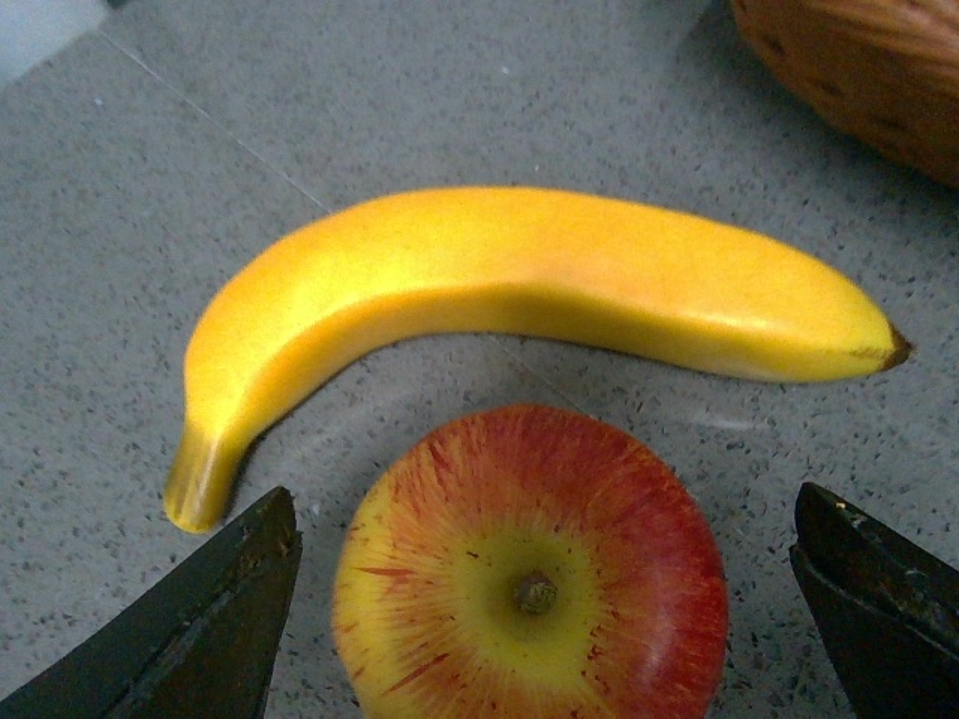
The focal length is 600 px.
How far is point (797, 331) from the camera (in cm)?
14.4
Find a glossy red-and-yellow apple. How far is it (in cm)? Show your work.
Pixel: (531, 569)
Opposite edges: (340, 562), (719, 562)
Size in the image = 719 - 340 = 379 px
True size ≈ 6.2 cm
Depth = focal length · true size / size in the image = 600 · 6.2 / 379 = 9.8 cm
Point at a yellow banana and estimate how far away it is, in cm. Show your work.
Pixel: (645, 280)
Opposite edges: (187, 389), (787, 247)
Size in the image = √((787 - 187)² + (389 - 247)²) = 617 px
True size ≈ 16.3 cm
Depth = focal length · true size / size in the image = 600 · 16.3 / 617 = 15.9 cm
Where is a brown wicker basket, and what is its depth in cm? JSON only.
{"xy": [874, 63], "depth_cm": 14.1}
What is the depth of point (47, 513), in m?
0.178
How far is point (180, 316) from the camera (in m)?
0.204
